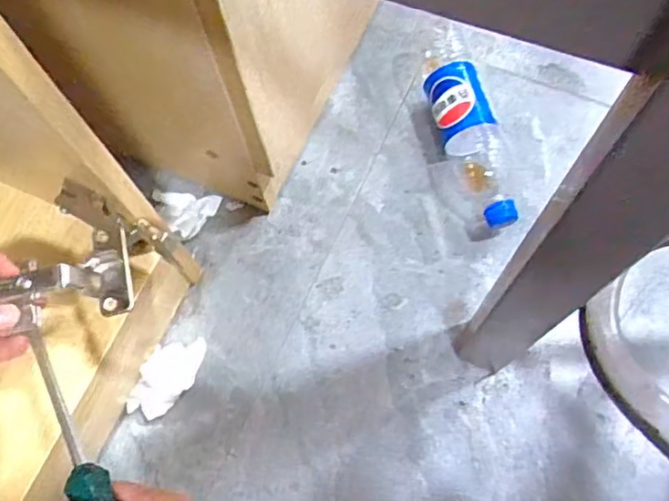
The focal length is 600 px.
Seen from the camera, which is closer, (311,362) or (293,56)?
(293,56)

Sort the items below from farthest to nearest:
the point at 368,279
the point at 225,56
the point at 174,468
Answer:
the point at 368,279 → the point at 174,468 → the point at 225,56

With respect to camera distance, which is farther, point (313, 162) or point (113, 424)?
point (313, 162)

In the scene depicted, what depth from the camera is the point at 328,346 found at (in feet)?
1.885

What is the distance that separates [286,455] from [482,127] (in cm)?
36.9

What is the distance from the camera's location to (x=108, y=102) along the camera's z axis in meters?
0.569

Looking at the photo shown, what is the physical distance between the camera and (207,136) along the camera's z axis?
1.753ft

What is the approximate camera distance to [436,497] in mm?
521

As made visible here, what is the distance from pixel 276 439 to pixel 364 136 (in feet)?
1.068

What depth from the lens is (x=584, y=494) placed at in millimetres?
517

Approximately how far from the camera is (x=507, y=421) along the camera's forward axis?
54.2 cm

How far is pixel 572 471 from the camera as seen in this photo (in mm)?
522

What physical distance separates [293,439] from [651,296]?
36.7 centimetres

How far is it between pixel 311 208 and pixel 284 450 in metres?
0.239

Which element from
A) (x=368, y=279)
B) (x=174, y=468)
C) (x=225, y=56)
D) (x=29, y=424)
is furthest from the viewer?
(x=368, y=279)

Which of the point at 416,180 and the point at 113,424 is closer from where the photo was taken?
the point at 113,424

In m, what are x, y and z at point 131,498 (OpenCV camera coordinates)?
(-0.112, 0.137, 0.333)

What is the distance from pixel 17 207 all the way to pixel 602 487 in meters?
0.566

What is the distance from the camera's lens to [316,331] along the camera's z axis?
0.580 metres

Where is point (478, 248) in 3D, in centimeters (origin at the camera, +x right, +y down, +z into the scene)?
(14.3, -0.2, 59.4)

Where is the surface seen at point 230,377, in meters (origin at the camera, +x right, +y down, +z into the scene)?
(-0.098, 0.120, 0.566)

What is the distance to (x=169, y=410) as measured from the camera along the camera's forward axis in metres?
0.557

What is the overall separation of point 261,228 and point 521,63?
33.9cm
